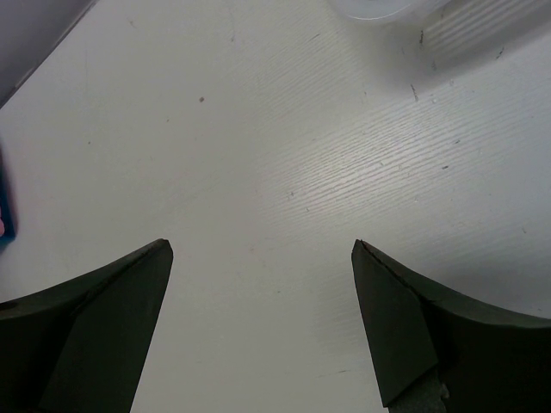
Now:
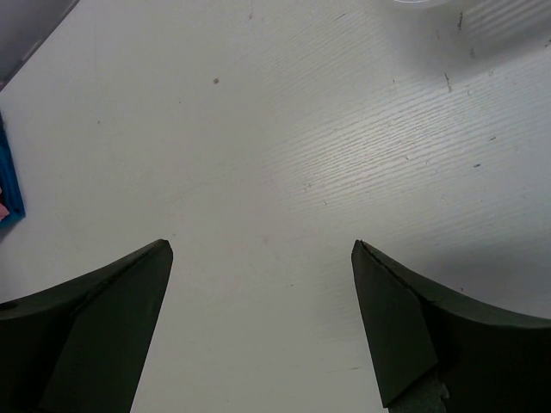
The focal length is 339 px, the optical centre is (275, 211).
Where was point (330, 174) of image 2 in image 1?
[311, 182]
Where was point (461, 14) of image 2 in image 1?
[422, 31]
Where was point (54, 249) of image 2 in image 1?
[46, 268]
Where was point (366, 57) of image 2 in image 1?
[339, 72]
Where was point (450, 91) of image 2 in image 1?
[417, 100]
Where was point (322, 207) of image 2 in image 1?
[305, 214]
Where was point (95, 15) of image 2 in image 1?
[86, 42]
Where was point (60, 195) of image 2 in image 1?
[52, 215]
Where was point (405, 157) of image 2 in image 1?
[379, 162]
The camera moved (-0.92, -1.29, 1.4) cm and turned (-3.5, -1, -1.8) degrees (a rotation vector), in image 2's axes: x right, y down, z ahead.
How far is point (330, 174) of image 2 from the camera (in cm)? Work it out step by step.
In image 1: (311, 182)
Lens distortion: small
Without the rotation = (311, 182) rotated by (3.5, 1, 1.8) degrees = (319, 162)
Shift in y = 162 - 174 = -12 px
Pixels from centre = 162 - 211 = -49 px
Depth = (focal length * move down - pixels from centre * move ahead) / shift = (339 * (-1.29) - (-49) * 1.4) / (-12) = (-437.31 - (-68.6)) / (-12) = -368.71 / (-12) = 30.7 cm
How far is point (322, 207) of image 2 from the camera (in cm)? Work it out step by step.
In image 1: (305, 214)
Lens distortion: small
Without the rotation = (305, 214) rotated by (3.5, 1, 1.8) degrees = (311, 194)
Shift in y = 194 - 207 = -13 px
Pixels from centre = 194 - 211 = -17 px
Depth = (focal length * move down - pixels from centre * move ahead) / shift = (339 * (-1.29) - (-17) * 1.4) / (-13) = (-437.31 - (-23.8)) / (-13) = -413.51 / (-13) = 31.8 cm
